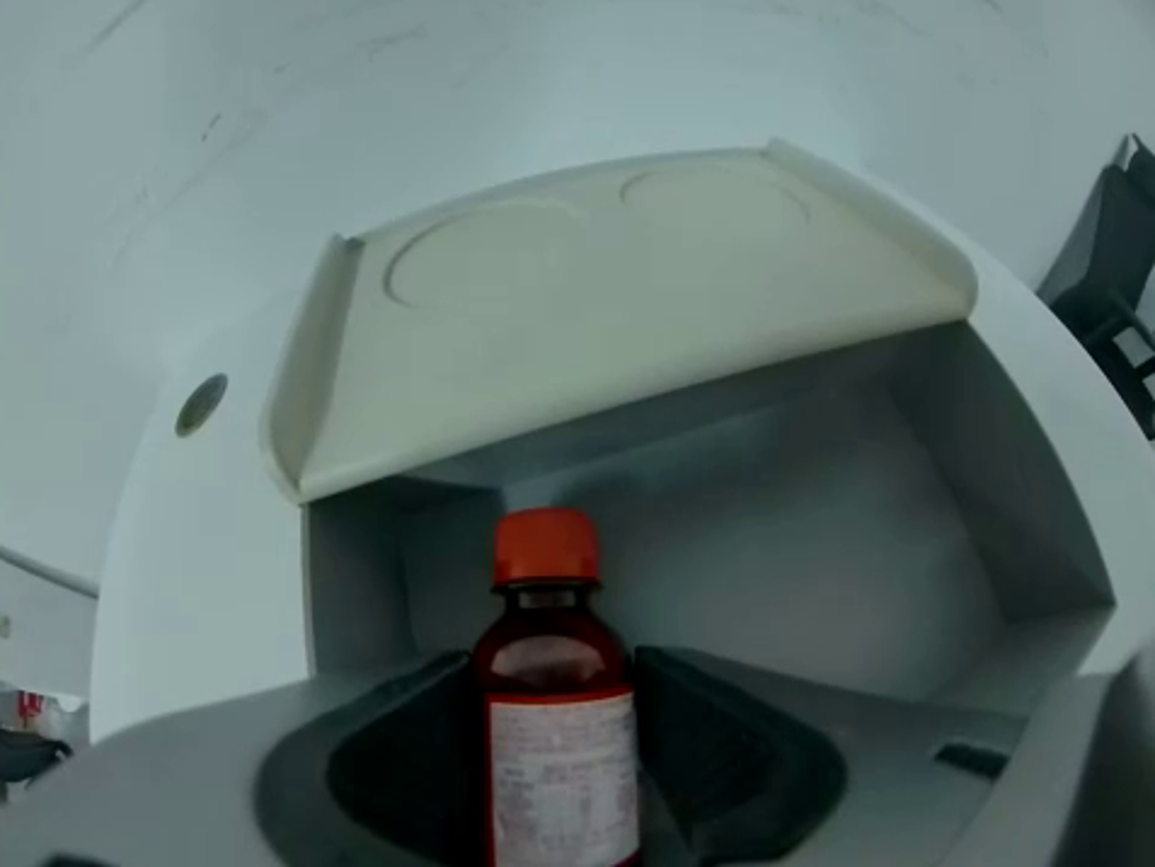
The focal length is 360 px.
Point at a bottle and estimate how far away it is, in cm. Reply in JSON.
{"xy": [550, 667], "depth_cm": 8.2}
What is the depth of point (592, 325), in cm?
8.6
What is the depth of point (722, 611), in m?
0.107
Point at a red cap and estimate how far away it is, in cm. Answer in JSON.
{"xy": [550, 541], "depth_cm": 9.5}
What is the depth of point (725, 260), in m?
0.090
